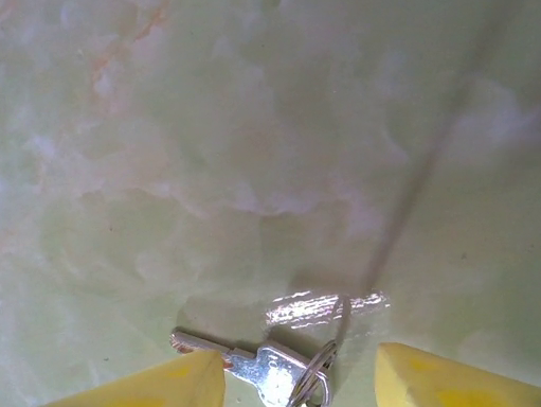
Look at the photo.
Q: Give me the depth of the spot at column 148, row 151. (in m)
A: 0.11 meters.
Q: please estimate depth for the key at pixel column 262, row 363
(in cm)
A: 12 centimeters.
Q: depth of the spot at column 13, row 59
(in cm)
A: 12 centimeters.
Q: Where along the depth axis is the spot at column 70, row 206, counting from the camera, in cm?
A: 13 centimeters.
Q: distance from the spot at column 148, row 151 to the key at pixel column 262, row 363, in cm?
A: 7 centimeters.
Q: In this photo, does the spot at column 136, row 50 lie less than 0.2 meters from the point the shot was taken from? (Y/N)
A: Y.
